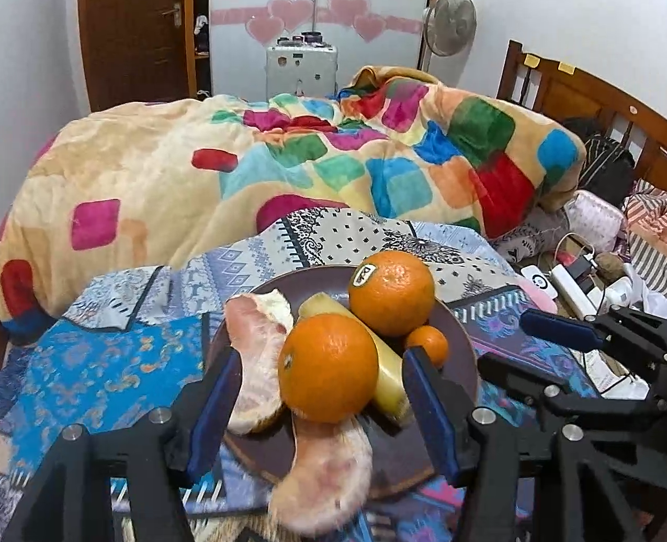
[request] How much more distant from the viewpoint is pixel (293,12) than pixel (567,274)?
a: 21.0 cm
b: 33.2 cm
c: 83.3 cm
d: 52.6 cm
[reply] c
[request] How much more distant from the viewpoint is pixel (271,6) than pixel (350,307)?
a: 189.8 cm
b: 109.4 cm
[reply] b
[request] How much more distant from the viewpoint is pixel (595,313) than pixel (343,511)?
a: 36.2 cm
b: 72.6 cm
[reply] a
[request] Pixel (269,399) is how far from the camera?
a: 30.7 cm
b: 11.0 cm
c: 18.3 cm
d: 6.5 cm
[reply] c
